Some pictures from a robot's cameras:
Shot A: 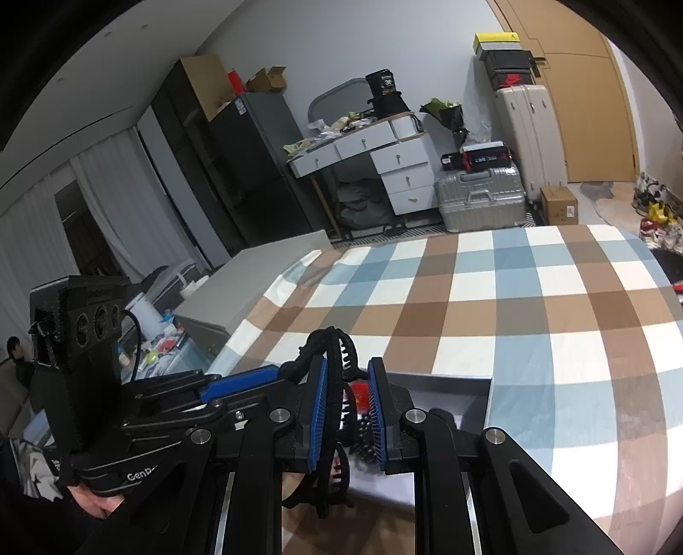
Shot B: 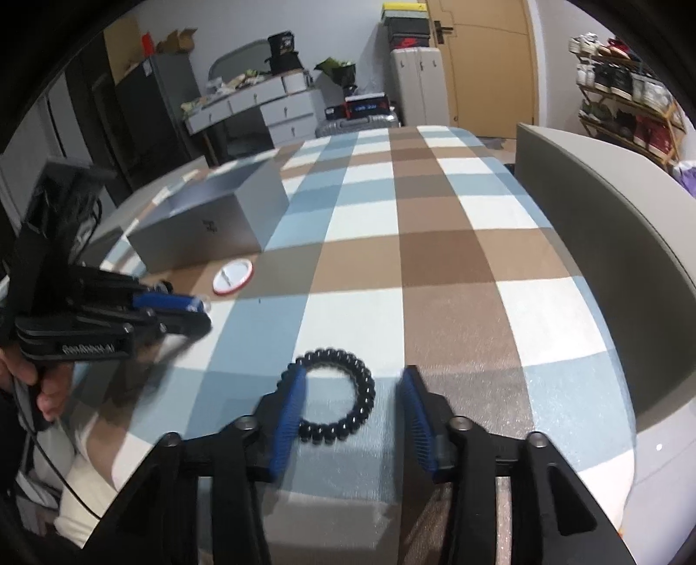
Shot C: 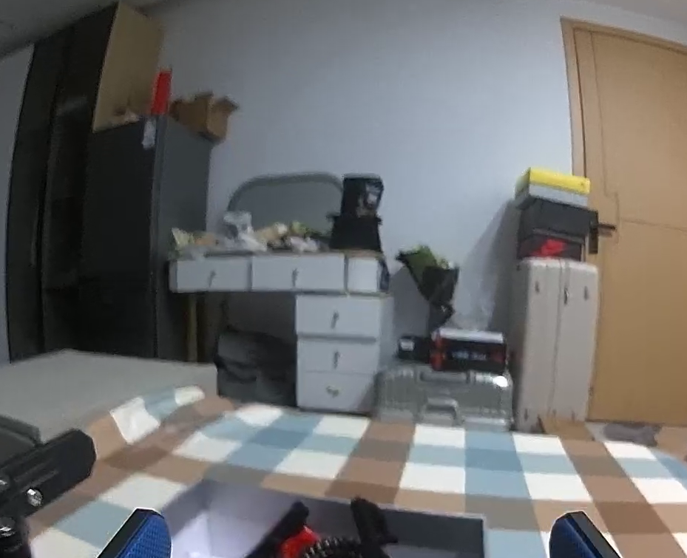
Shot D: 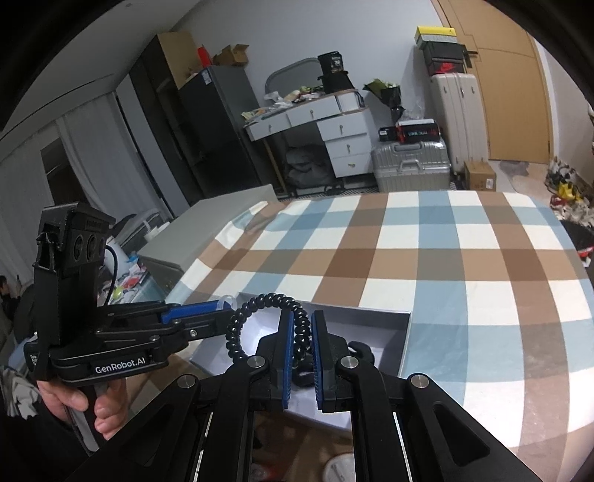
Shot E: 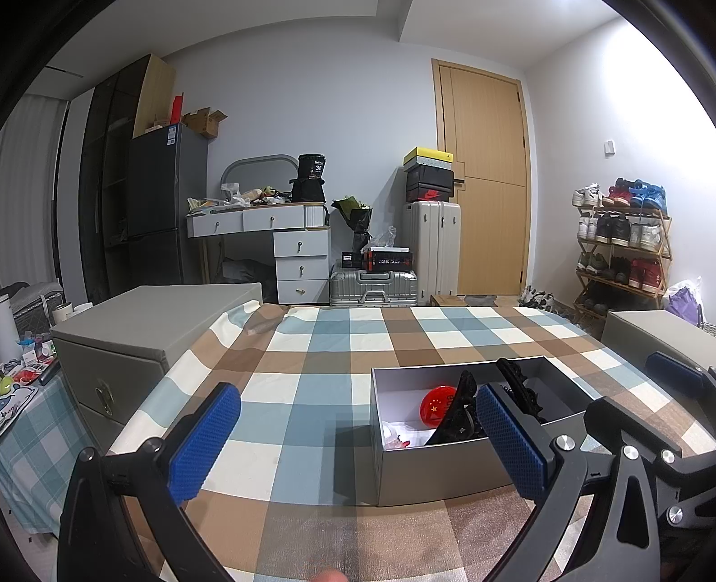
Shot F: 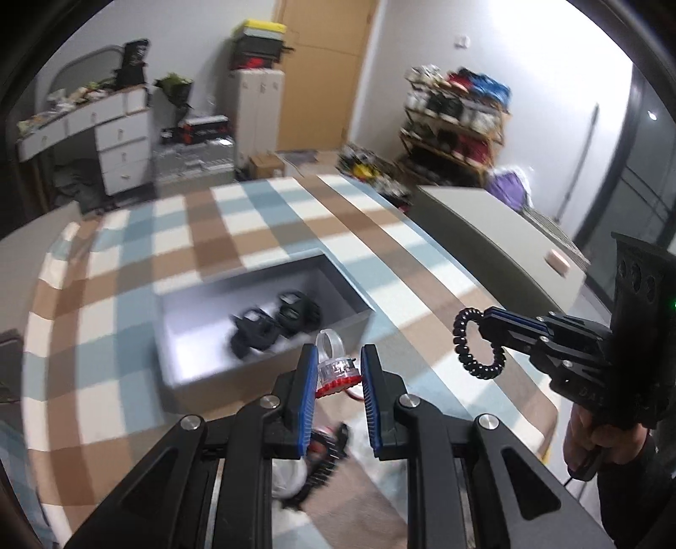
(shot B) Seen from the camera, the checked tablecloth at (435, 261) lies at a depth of 183 millimeters.
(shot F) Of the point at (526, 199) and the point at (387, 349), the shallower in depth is the point at (387, 349).
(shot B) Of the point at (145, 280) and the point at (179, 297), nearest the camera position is the point at (179, 297).
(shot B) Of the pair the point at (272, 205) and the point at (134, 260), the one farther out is the point at (134, 260).
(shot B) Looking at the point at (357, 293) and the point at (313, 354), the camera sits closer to the point at (313, 354).
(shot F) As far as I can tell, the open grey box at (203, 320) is 244 millimeters from the camera.
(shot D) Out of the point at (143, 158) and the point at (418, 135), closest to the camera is the point at (418, 135).
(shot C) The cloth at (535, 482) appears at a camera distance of 393 millimeters.
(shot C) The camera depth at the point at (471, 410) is 1399 millimeters.
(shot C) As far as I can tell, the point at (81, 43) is 2188 millimeters from the camera.
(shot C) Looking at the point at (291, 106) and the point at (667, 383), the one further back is the point at (291, 106).
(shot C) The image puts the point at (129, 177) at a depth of 1976 millimeters.
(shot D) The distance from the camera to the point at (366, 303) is 256 millimeters.
